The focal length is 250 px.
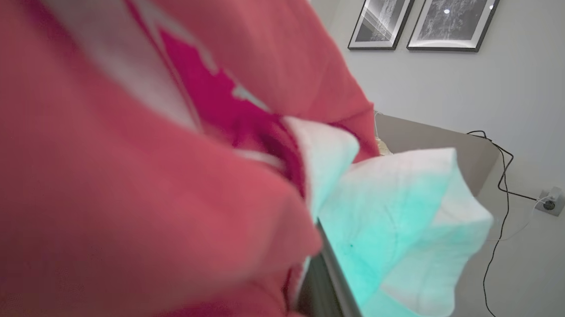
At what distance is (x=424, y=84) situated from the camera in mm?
1562

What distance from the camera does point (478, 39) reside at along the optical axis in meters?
1.39

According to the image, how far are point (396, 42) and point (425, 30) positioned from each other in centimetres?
20.6

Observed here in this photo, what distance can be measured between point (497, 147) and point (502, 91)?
327 millimetres

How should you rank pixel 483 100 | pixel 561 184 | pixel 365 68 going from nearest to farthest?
pixel 561 184 < pixel 483 100 < pixel 365 68

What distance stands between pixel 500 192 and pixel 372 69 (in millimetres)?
1185

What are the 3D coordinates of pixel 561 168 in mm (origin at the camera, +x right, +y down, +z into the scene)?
(1133, 40, 980)

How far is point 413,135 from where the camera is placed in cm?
123.3

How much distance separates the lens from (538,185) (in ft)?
3.37

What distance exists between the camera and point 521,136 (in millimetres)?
1112

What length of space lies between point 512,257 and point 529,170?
38.0 cm

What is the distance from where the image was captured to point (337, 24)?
2305mm

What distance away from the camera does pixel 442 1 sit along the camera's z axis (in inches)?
62.72

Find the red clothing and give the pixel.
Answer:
(110,173)

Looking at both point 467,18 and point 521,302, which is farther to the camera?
point 467,18

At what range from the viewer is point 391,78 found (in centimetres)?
175.8

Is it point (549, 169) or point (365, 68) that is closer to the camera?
point (549, 169)

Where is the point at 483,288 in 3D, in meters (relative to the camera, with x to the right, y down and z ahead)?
(0.884, 0.573, 1.094)
